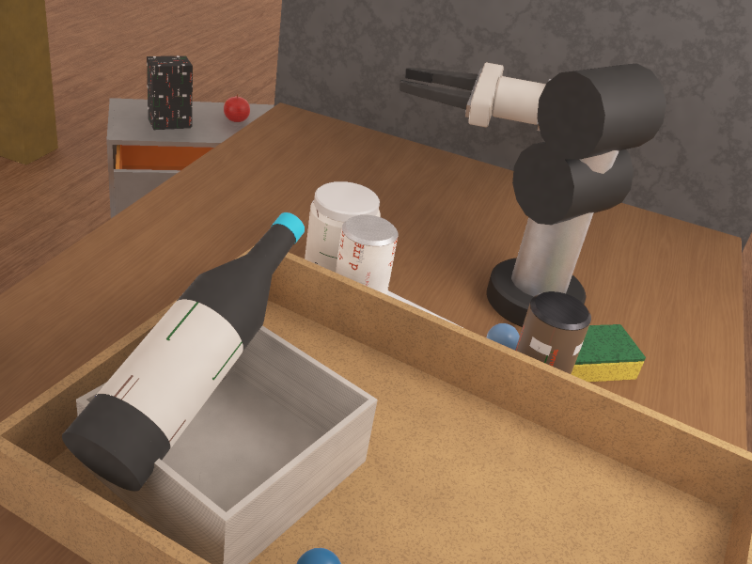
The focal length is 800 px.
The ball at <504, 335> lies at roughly 93.5 centimeters from the camera.
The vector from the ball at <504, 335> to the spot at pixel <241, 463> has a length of 34.8 centimeters.
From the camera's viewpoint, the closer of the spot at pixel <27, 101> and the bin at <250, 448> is the bin at <250, 448>.
